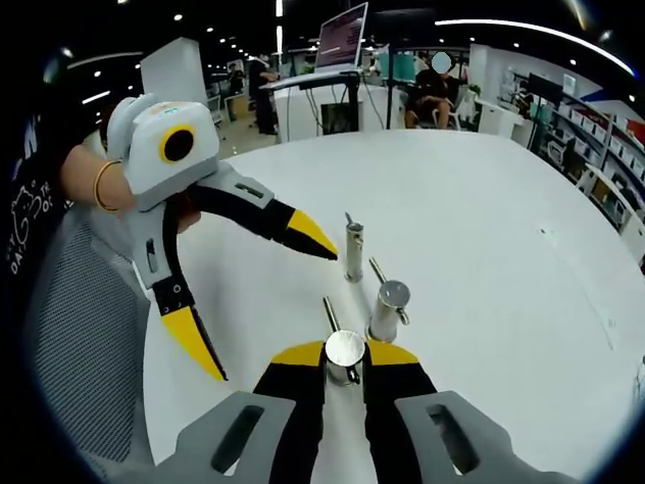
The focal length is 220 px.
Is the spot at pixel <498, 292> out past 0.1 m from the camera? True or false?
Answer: true
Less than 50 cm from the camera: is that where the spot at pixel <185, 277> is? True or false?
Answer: true
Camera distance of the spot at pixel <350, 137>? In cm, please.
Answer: 49.8 cm
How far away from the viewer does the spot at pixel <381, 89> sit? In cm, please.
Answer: 153.4 cm
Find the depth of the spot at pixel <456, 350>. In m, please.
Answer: 0.138 m
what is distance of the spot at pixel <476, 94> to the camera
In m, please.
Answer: 2.091 m
